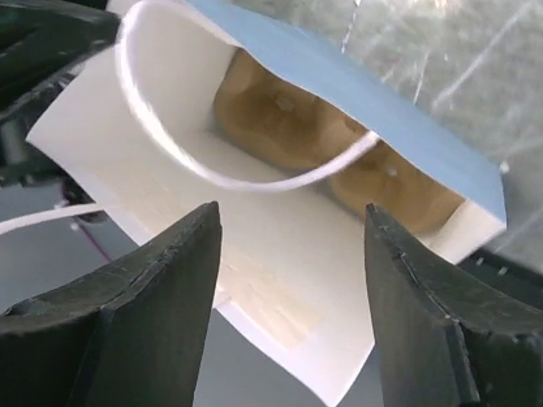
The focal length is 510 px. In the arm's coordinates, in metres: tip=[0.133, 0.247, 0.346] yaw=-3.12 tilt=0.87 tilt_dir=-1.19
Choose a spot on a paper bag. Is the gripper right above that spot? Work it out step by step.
Paper bag: at (291, 281)
Where the gripper would land: (449, 148)
Error right in the image ≈ -0.056 m
Error up in the image ≈ -0.063 m
Image right, in the arm's axes = (cos(yaw), sin(yaw)) = (cos(-3.12), sin(-3.12)) = (-1.000, -0.022)
Image up, in the arm's axes = (-sin(yaw), cos(yaw)) = (0.022, -1.000)
Move = error right * image right + error up * image up = -0.056 * (-1.000, -0.022) + (-0.063) * (0.022, -1.000) = (0.055, 0.064) m
Target = tip + move = (0.133, 0.247) + (0.055, 0.064) = (0.188, 0.311) m
Distance to move = sqrt(0.055^2 + 0.064^2) = 0.084 m
Lined up (within 0.02 m)? 0.084 >= 0.02, so no
